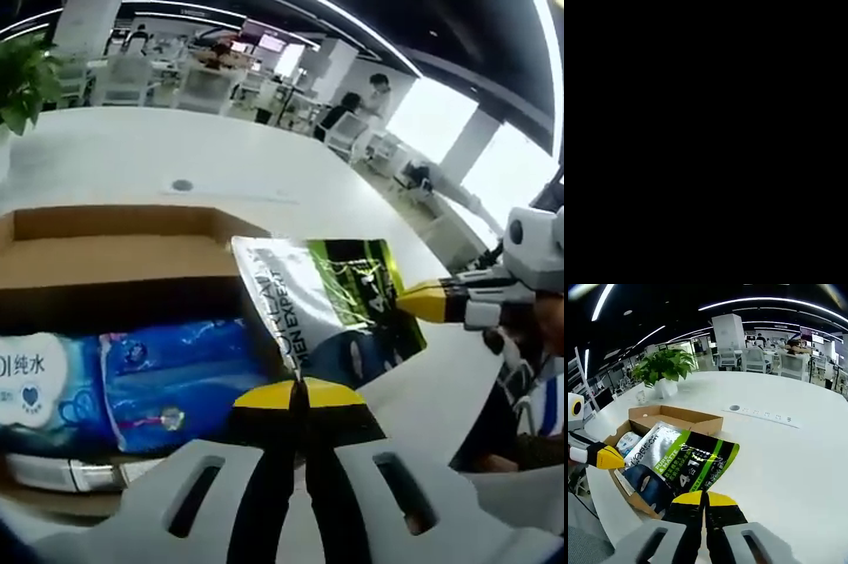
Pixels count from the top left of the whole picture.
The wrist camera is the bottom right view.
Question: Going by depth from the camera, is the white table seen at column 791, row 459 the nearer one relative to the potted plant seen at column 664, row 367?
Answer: yes

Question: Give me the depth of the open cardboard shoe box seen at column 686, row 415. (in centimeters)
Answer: 41.9 centimeters

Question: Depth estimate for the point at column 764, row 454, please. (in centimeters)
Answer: 27.4 centimeters

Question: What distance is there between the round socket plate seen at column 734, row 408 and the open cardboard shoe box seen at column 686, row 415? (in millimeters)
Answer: 187 millimeters

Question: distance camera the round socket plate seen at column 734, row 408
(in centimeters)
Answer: 47.1 centimeters

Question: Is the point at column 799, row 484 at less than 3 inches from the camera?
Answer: no

